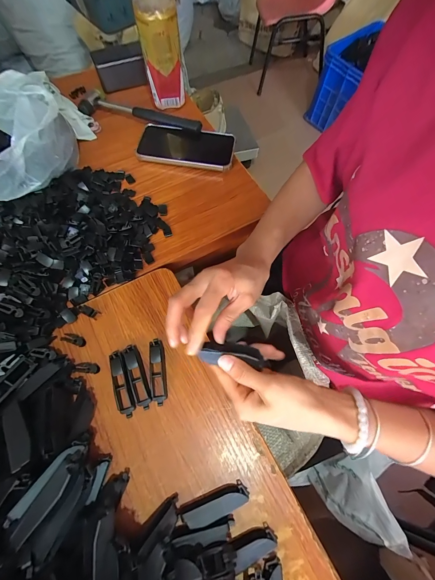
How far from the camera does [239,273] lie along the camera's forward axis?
0.26 metres

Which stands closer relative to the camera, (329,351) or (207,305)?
(207,305)

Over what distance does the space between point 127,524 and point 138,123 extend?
1.986ft

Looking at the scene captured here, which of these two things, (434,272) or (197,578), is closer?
(434,272)

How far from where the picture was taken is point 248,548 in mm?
254

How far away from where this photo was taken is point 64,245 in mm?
358

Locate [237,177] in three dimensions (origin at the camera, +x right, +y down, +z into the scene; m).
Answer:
(0.035, -0.194, 0.448)

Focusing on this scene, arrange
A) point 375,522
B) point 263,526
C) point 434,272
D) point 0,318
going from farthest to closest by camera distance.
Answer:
1. point 375,522
2. point 0,318
3. point 263,526
4. point 434,272

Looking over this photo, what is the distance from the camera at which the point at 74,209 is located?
1.301ft

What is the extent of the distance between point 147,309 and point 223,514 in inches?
9.69

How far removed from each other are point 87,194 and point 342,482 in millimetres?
716

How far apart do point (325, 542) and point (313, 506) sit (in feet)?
0.26

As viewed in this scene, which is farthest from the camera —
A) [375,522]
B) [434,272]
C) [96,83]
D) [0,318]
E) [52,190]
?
[96,83]

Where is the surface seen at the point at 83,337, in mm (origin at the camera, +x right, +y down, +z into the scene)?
(-175, 62, 338)

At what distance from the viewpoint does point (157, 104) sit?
0.50 m

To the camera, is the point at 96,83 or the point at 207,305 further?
the point at 96,83

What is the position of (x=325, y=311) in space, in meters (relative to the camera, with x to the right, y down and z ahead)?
(0.114, 0.023, 0.273)

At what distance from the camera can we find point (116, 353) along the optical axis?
0.32 m

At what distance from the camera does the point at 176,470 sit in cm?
29.2

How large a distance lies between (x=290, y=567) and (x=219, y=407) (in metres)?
0.17

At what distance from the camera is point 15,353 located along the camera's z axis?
0.981 ft

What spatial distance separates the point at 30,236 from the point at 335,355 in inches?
16.35

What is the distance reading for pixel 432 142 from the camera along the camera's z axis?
0.16 metres
